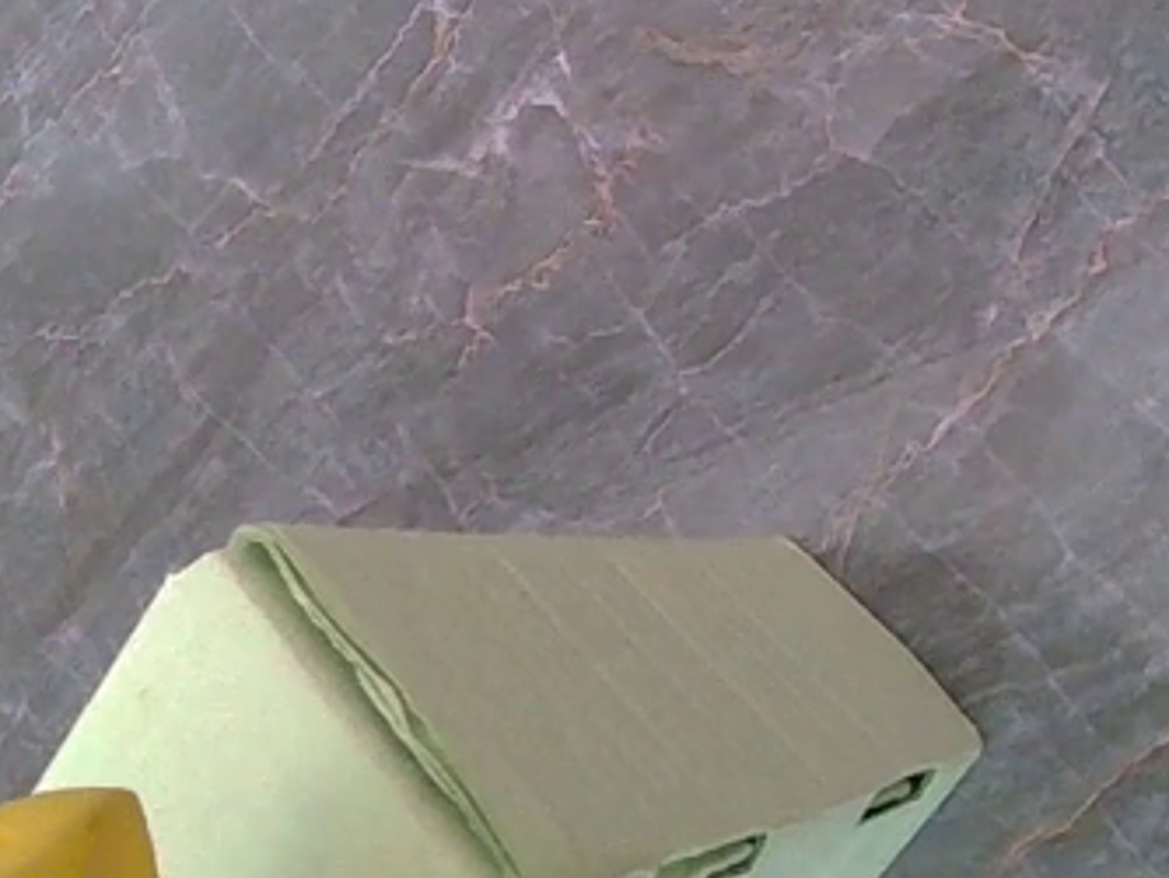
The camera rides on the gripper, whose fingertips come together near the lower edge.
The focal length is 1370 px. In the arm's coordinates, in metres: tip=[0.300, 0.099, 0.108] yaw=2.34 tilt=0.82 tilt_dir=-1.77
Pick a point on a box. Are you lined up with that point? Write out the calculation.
Box: pixel (512, 813)
Going straight down, the gripper lands at: (1077, 726)
Offset right in the picture ~ -0.018 m
Offset up in the picture ~ 0.000 m
Picture right, in the arm's axes = (cos(yaw), sin(yaw)) = (cos(2.34), sin(2.34)) = (-0.696, 0.718)
Picture up, in the arm's axes = (-sin(yaw), cos(yaw)) = (-0.718, -0.696)
Move = offset right * picture right + offset up * picture up = -0.018 * (-0.696, 0.718) + 0.000 * (-0.718, -0.696) = (0.013, -0.013) m
Goal = tip + move = (0.300, 0.099) + (0.013, -0.013) = (0.313, 0.086) m
Length of the move = sqrt(0.013**2 + (-0.013)**2) = 0.018 m
Lined up (within 0.02 m)? 0.018 < 0.02, so yes
